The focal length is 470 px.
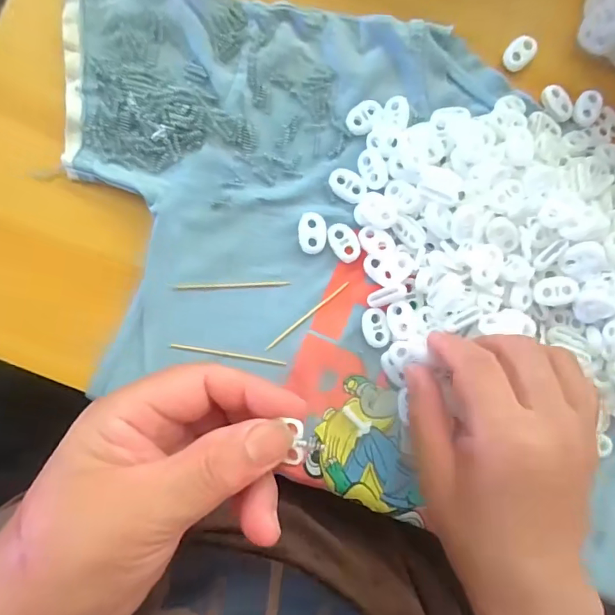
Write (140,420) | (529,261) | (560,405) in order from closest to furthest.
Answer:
(140,420) → (560,405) → (529,261)

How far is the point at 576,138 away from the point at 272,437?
0.811 ft

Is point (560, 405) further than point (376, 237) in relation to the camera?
No

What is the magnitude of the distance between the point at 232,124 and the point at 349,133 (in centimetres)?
6.5

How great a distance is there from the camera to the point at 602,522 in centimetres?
27.6

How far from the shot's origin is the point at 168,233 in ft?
0.84

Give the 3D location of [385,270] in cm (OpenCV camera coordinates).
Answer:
(4.3, -2.0, 26.0)

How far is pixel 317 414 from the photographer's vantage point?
0.851 feet

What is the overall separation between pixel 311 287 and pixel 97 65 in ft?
0.54

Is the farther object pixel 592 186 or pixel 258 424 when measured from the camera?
pixel 592 186

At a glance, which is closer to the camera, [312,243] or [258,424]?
[258,424]

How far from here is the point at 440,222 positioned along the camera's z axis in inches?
9.98

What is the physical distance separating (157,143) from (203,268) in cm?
7.0

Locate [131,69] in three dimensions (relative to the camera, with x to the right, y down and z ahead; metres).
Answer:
(-0.094, -0.127, 0.263)

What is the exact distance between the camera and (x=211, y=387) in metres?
0.18

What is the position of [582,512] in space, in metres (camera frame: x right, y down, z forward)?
(0.117, 0.087, 0.193)

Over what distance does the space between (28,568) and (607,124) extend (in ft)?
1.19

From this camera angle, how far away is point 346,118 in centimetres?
27.0

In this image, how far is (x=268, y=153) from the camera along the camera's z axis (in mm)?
267

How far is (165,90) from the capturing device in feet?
0.86

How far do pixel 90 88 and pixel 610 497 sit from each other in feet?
1.24

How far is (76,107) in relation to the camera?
0.26 metres

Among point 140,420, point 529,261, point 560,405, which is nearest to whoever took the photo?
point 140,420
